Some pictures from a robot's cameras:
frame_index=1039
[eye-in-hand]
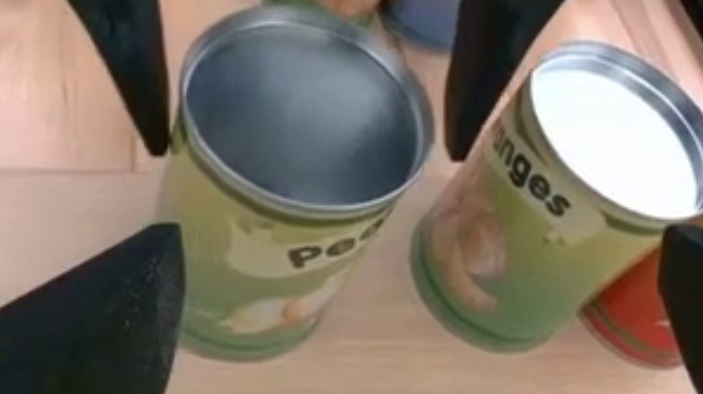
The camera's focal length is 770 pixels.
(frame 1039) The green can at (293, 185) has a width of 6.0 cm.
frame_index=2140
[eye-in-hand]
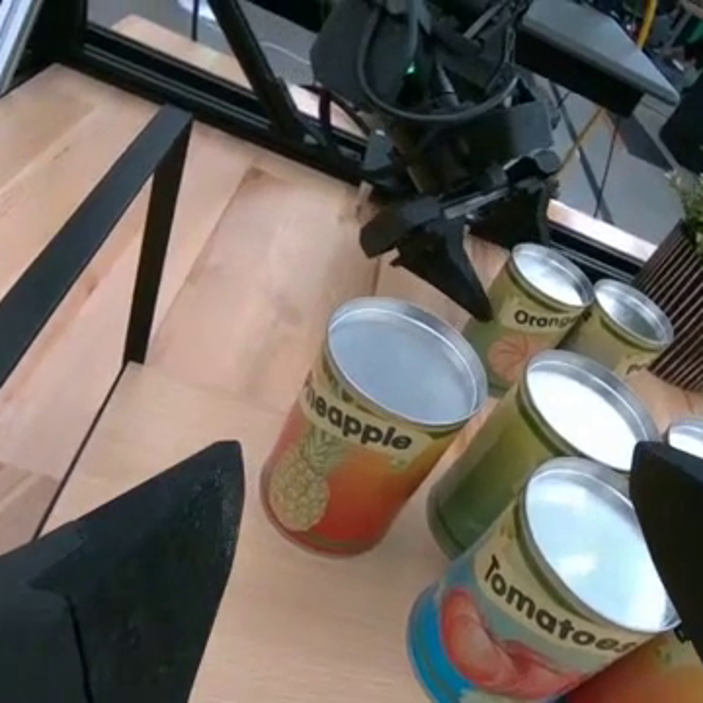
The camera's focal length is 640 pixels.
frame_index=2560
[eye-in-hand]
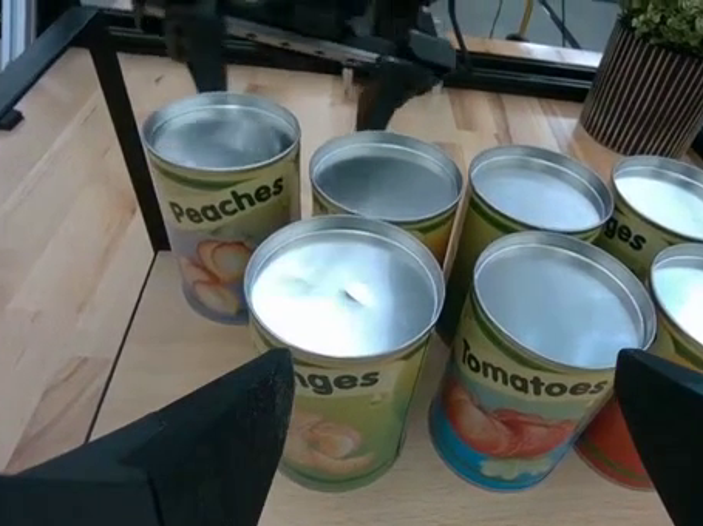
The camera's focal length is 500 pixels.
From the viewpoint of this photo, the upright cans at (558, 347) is 17.2 cm away.
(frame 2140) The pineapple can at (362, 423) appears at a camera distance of 24.0 cm.
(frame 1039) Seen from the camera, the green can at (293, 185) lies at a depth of 18.6 cm.
